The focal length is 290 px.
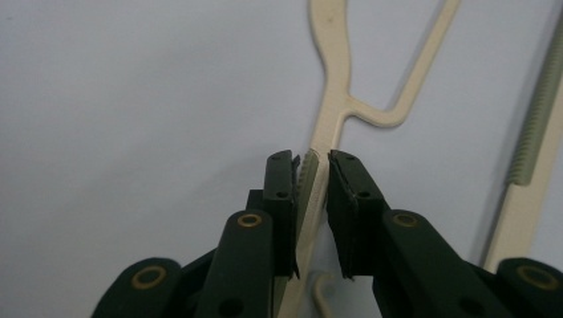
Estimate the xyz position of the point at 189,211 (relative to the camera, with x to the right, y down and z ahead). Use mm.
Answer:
(-35, 20, 108)

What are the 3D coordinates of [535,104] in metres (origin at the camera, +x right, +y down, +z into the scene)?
(0.107, -0.023, 0.121)

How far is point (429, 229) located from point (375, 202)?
0.013 m

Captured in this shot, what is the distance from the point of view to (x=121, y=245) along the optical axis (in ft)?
0.340

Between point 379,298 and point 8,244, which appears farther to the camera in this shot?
point 8,244

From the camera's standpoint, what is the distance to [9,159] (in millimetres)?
113

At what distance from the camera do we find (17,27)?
0.132 metres

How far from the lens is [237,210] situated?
0.108 meters

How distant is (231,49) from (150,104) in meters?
0.043

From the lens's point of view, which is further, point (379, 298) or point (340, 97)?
point (340, 97)

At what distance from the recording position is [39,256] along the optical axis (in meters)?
0.102

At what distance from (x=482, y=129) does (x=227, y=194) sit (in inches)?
4.22

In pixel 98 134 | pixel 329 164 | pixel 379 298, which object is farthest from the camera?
pixel 98 134

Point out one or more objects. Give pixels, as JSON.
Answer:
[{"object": "hanger", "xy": [329, 80]}]

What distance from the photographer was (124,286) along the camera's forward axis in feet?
0.179

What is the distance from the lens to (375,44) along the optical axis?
131 millimetres

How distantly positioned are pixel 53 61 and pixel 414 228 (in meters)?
0.157

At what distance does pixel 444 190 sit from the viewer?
0.362 ft
